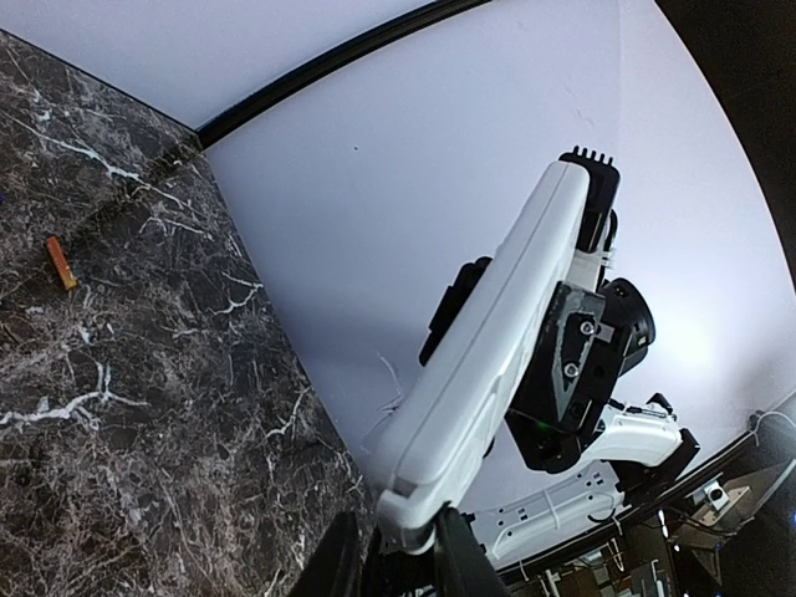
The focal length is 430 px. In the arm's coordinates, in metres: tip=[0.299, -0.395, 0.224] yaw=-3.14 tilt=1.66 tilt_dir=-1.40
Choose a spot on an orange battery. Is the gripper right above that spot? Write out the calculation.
Orange battery: pixel (54, 248)
Where the gripper would land: (397, 526)
Offset right in the image ≈ -0.173 m
Offset up in the image ≈ 0.176 m
Image right, in the arm's axes = (cos(yaw), sin(yaw)) = (cos(-3.14), sin(-3.14)) = (-1.000, -0.002)
Image up, in the arm's axes = (-sin(yaw), cos(yaw)) = (0.002, -1.000)
Move = offset right * image right + offset up * image up = -0.173 * (-1.000, -0.002) + 0.176 * (0.002, -1.000) = (0.173, -0.176) m
New position = tip + move = (0.299, -0.395) + (0.173, -0.176) = (0.472, -0.571) m
Length of the move = sqrt(0.173^2 + (-0.176)^2) = 0.247 m
Lined up (within 0.02 m)? 0.247 >= 0.02, so no
